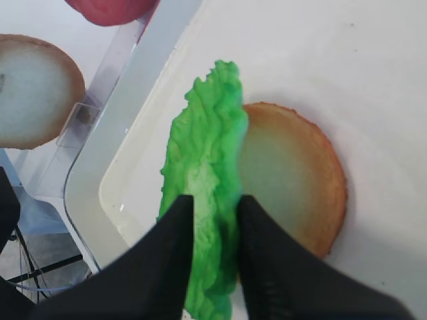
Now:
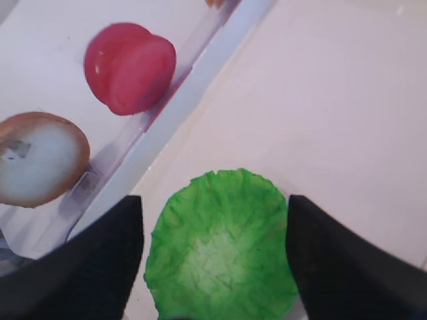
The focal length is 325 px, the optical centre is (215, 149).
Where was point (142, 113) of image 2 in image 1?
[136, 24]
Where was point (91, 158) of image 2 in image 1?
[87, 87]
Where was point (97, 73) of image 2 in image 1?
out of view
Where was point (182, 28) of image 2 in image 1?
out of view
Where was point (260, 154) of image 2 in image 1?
[287, 54]
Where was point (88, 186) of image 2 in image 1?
[88, 120]
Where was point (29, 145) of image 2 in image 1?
[2, 76]
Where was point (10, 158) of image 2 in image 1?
out of view
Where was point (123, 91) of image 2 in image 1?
out of view
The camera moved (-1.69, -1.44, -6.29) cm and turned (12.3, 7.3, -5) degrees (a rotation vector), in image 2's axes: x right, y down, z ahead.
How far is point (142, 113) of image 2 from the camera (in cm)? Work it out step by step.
In image 1: (136, 24)
Lens distortion: small
Without the rotation = (136, 24) rotated by (-12.3, -7.3, 5) degrees = (105, 88)
Parallax in x = 105 - 142 = -37 px
Pixels from centre = 105 - 215 = -110 px
Depth = (focal length * move right - pixels from centre * move ahead) / parallax = (325 * (-1.69) - (-110) * (-6.29)) / (-37) = (-549.25 - 691.9) / (-37) = -1241.15 / (-37) = 33.5 cm
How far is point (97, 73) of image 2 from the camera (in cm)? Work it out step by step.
In image 1: out of view, so can't triangulate
Depth by eye: about 27.2 cm
